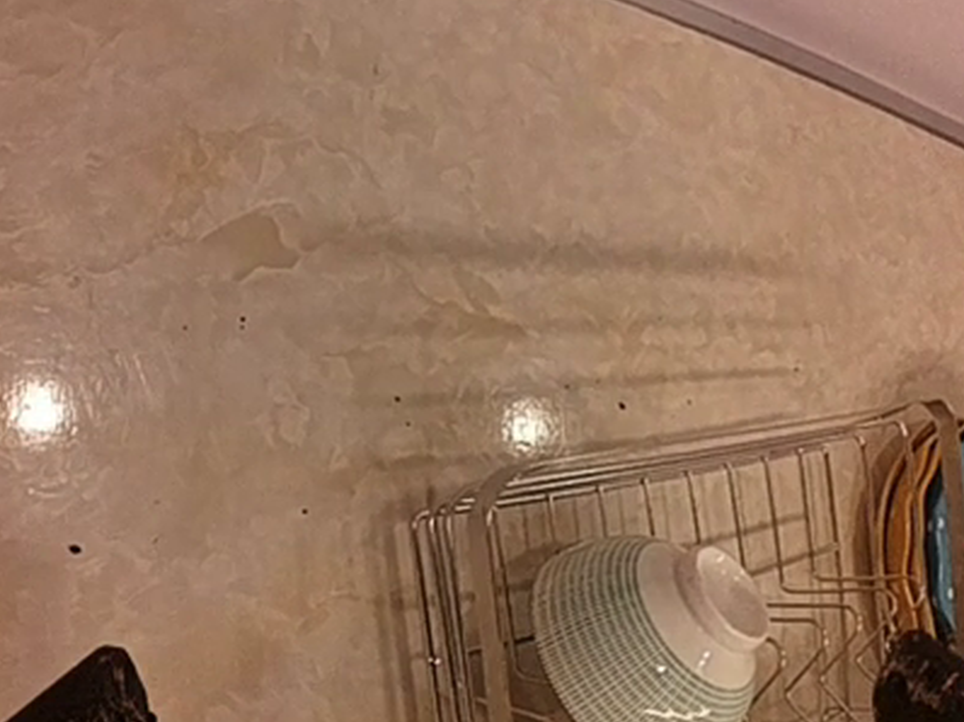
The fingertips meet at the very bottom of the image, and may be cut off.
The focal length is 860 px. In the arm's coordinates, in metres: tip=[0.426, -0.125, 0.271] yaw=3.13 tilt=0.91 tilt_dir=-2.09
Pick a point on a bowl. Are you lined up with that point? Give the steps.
Bowl: at (650, 628)
Going straight down, the gripper lands at: (157, 575)
Gap right in the image ≈ 0.157 m
Gap up in the image ≈ -0.018 m
Image right, in the arm's axes = (cos(yaw), sin(yaw)) = (cos(3.13), sin(3.13)) = (-1.000, 0.012)
Image up, in the arm's axes = (-sin(yaw), cos(yaw)) = (-0.012, -1.000)
Move = gap right × image right + gap up × image up = 0.157 × (-1.000, 0.012) + (-0.018) × (-0.012, -1.000) = (-0.157, 0.020) m
Goal = tip + move = (0.426, -0.125) + (-0.157, 0.020) = (0.269, -0.105) m
Distance to move = √((-0.157)² + 0.020²) = 0.158 m
Lined up (within 0.02 m)? 0.158 ≥ 0.02, so no
